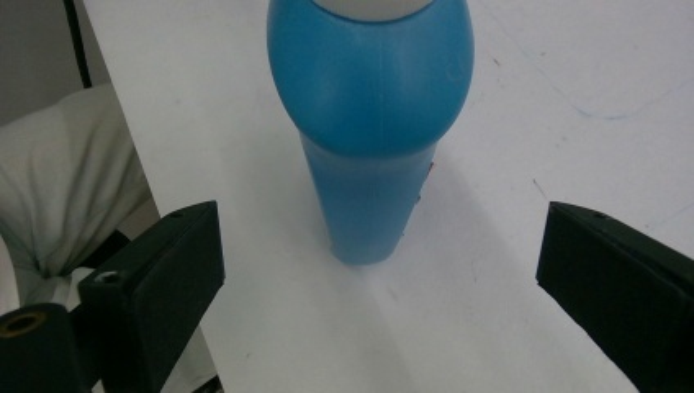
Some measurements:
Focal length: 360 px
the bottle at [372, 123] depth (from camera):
0.082 m
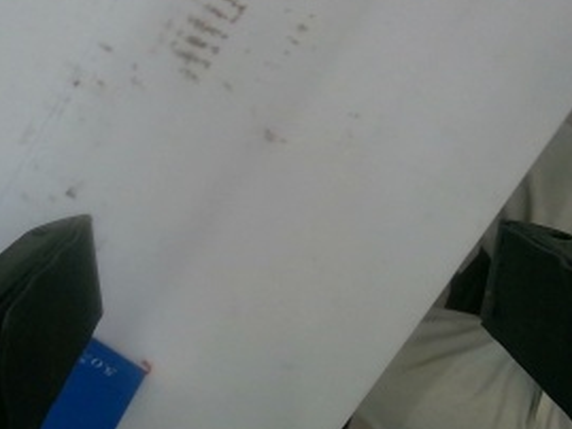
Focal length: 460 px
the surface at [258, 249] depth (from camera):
0.325 m
